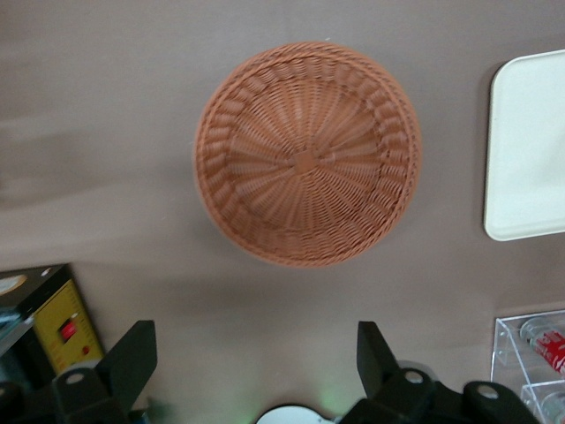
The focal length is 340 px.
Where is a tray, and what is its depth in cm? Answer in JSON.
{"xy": [530, 150], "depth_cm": 49.1}
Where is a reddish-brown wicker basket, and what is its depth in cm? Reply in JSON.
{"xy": [307, 155], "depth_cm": 47.5}
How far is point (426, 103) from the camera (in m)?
0.469
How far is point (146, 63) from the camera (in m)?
0.444
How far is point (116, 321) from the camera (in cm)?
58.8
